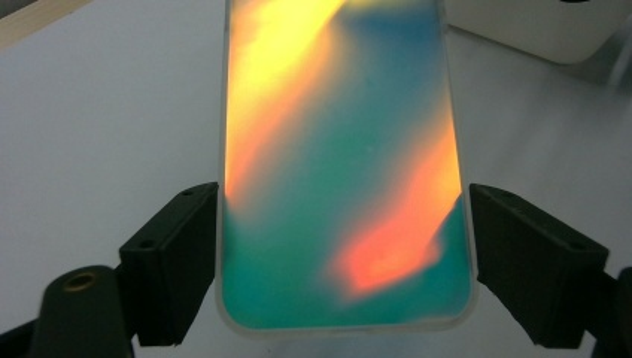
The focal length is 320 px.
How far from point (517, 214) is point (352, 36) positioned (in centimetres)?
6.8

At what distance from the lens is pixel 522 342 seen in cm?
15.5

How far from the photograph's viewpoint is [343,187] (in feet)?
0.30

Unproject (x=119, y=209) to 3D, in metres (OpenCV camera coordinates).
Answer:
(-0.120, 0.019, 0.197)

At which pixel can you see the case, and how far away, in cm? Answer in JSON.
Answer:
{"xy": [343, 163], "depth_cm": 9.2}

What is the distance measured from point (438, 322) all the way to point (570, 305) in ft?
0.10

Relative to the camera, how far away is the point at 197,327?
0.16 metres

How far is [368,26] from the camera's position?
10.0 centimetres

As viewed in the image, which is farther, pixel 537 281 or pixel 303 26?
pixel 303 26

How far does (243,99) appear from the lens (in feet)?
0.32

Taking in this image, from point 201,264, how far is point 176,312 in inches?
0.54

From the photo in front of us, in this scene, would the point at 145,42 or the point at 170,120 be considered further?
the point at 145,42

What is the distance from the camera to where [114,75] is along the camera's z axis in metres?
0.26

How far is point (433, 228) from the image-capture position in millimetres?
89

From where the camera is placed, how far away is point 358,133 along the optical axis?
0.308 ft

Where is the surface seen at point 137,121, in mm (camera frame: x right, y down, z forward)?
(-130, -42, 234)

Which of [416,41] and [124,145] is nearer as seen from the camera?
[416,41]

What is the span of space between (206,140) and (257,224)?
0.15 meters
